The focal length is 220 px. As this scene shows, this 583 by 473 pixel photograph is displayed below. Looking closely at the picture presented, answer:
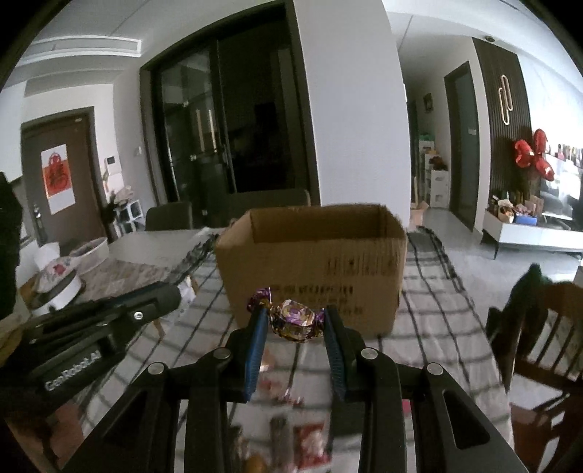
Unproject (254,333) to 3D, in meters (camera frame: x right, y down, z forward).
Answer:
(-0.017, 0.034, 0.087)

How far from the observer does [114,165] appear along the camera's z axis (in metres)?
1.69

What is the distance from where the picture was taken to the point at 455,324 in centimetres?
26.6

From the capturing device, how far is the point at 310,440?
0.513 feet

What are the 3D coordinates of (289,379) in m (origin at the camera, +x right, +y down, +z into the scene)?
(-0.006, 0.158, 0.245)

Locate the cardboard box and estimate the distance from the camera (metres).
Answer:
(313,262), 0.245 metres

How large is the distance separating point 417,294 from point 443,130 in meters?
3.60

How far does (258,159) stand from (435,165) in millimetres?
2869

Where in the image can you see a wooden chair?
[547, 349]

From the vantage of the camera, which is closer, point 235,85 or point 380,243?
point 380,243

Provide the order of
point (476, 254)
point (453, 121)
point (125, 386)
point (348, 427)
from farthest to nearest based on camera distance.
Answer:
point (453, 121) > point (476, 254) > point (125, 386) > point (348, 427)

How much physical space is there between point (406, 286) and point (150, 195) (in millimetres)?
2238

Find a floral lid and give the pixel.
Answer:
(58, 280)

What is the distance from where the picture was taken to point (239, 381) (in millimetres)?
62

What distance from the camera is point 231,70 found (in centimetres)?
126.1

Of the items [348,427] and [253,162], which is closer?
[348,427]

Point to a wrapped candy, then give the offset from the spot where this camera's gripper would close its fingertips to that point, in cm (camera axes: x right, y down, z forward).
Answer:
(296, 320), offset (0.0, -0.1, -2.0)

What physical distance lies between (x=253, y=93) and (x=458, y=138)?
282.4 centimetres

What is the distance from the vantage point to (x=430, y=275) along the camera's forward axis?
1.284 ft

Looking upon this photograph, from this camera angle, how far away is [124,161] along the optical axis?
5.621 feet

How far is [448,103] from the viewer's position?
2.11m
